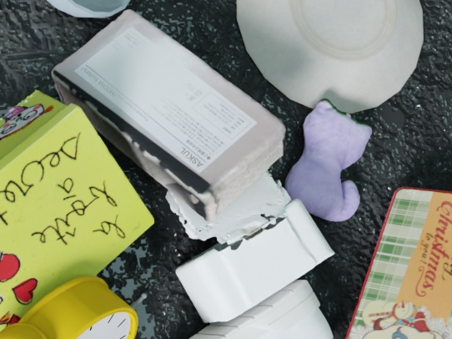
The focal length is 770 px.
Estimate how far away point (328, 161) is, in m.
0.666
